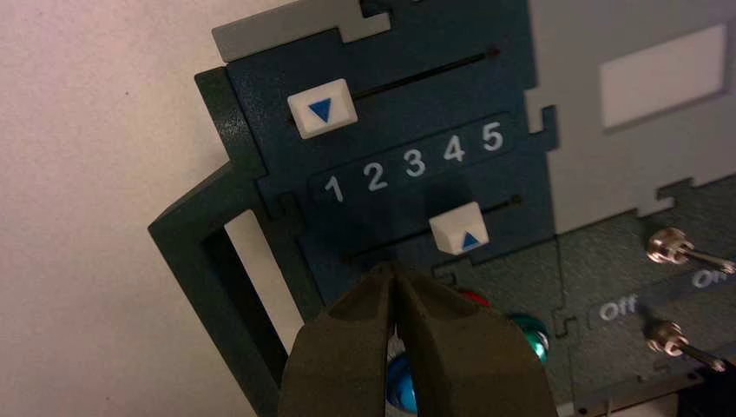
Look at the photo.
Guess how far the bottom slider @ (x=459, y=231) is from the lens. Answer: 130 mm
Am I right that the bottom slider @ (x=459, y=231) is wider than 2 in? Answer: No
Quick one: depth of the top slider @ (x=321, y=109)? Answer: 108 mm
